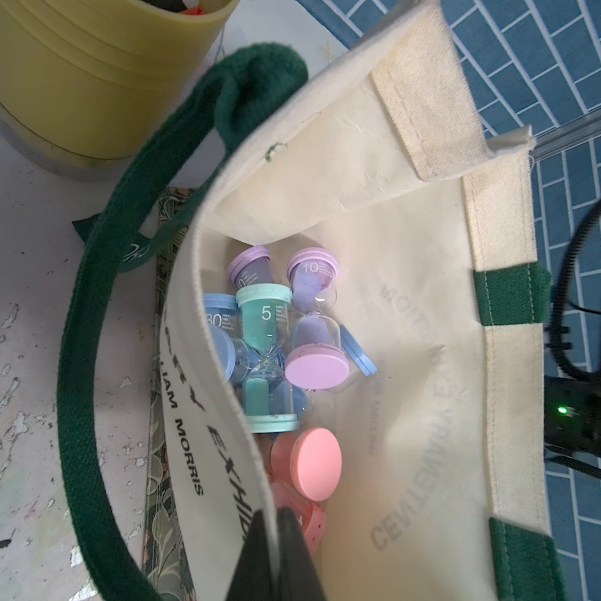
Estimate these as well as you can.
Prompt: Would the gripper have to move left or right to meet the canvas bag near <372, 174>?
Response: Right

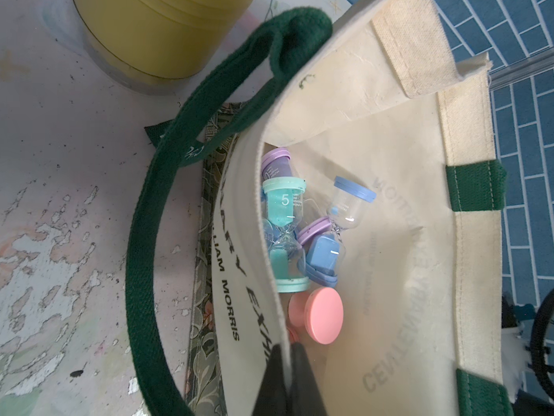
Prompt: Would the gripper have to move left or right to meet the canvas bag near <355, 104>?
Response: Right

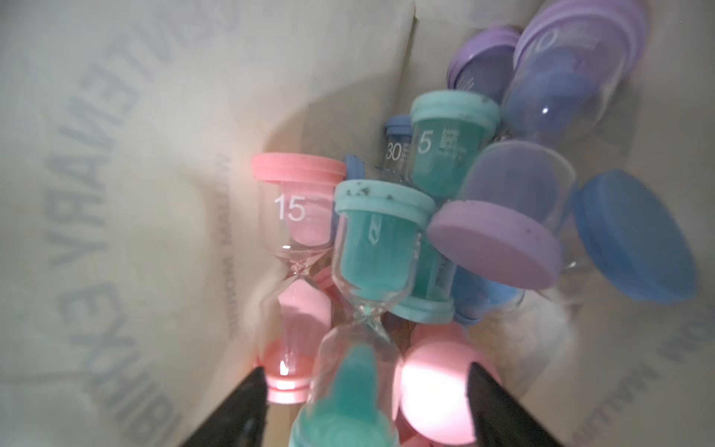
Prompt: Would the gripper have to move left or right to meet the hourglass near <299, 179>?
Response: Left

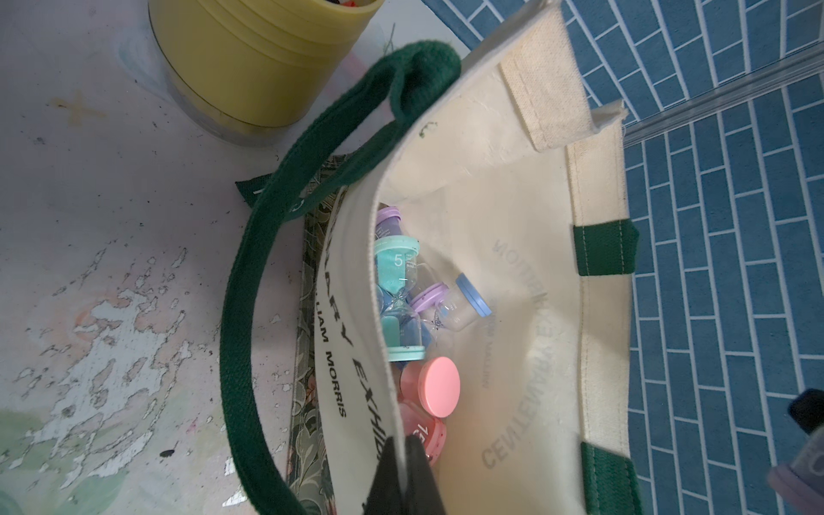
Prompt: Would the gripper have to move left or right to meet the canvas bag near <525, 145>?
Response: Right

